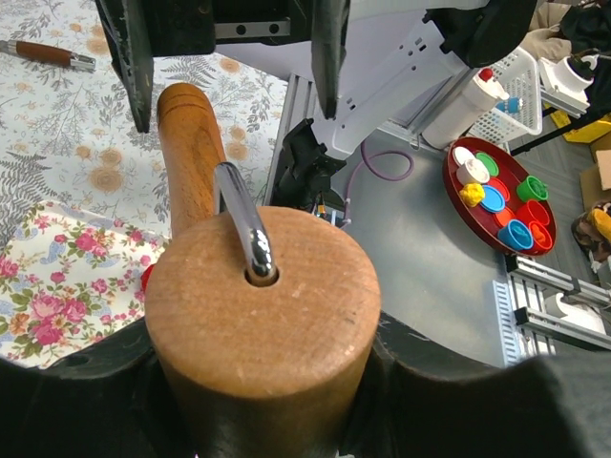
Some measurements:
(1) what depth is the spot at pixel (x=362, y=282) at
In centimeters, please. A rough figure will do. Answer in JSON.
Solution: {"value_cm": 7}
(2) Tell me how far into the scene the spot at pixel (x=226, y=193) sits, measured from the camera. In centimeters, please. A rough figure will do. Answer in JSON.
Solution: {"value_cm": 8}
(3) Depth of the spot at pixel (x=312, y=168) from the viewer, in centimeters? A rough figure will do. Answer in JSON.
Solution: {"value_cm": 58}
